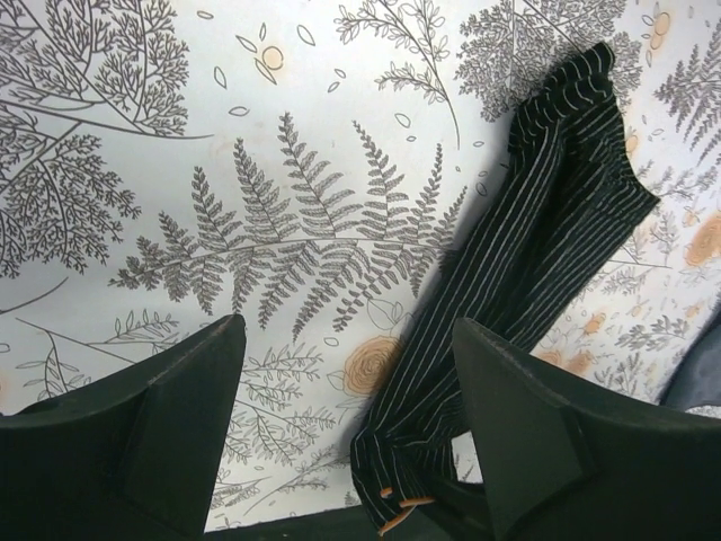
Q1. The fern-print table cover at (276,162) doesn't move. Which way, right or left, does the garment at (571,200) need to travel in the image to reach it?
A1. Left.

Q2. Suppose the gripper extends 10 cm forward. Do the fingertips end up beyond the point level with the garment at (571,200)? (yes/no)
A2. Yes.

